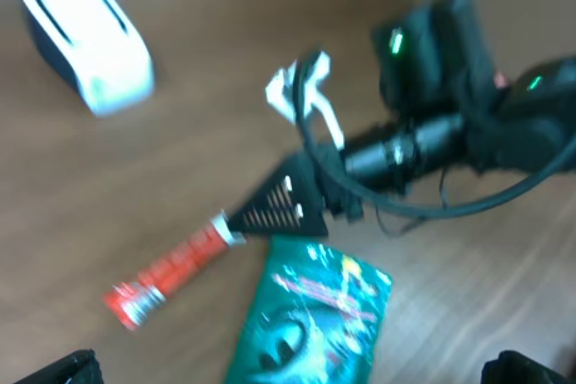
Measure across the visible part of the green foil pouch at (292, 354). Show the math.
Real size ≈ 12.8 cm
Endpoints: (238, 344), (370, 369)
Size in pixels = √((370 - 238)² + (369 - 344)²) = 134 px
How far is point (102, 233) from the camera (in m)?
0.390
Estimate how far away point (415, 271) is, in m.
0.487
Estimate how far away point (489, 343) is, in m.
0.465
